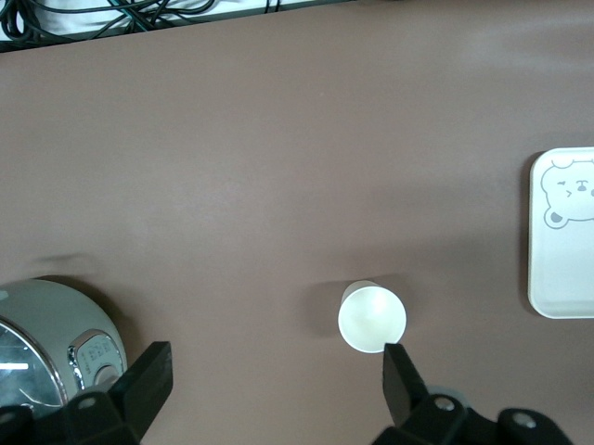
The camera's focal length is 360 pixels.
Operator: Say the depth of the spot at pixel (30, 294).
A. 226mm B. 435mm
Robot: B
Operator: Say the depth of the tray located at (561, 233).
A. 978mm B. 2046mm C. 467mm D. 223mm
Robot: C
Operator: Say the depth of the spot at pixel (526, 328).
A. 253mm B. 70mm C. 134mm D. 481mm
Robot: D
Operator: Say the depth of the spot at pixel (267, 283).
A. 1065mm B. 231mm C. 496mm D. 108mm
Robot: C
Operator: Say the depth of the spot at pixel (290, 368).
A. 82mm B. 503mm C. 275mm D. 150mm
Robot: B
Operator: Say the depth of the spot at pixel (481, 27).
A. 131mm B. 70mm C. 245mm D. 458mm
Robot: D
